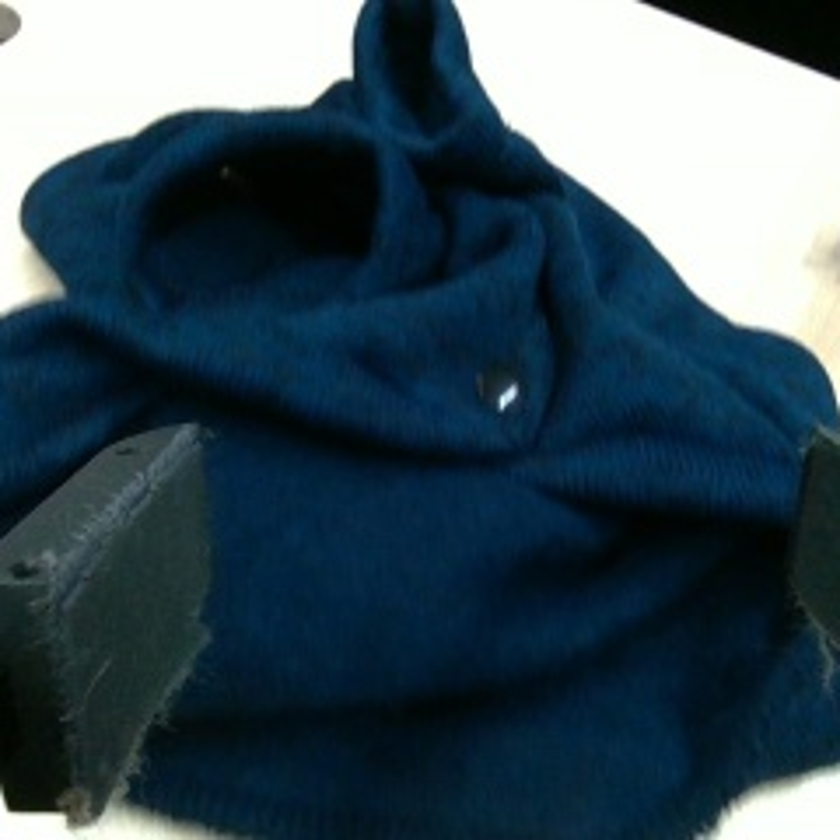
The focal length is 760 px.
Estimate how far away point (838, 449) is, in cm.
8.5
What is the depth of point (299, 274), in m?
0.195
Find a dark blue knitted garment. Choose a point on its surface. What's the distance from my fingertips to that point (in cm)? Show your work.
Where the fingertips would meet: at (503, 463), depth ≈ 11.2 cm
Dark blue knitted garment: at (428, 474), depth ≈ 14.9 cm
Forward = object depth - fingertip depth = 14.9 - 11.2 = 3.7 cm
Right of the fingertips ≈ -1.1 cm
Down from the fingertips ≈ 0.4 cm
Straight-line distance = √(forward² + right² + down²) = √(3.7² + (-1.1)² + 0.4²) = 3.9 cm
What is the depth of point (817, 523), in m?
0.089
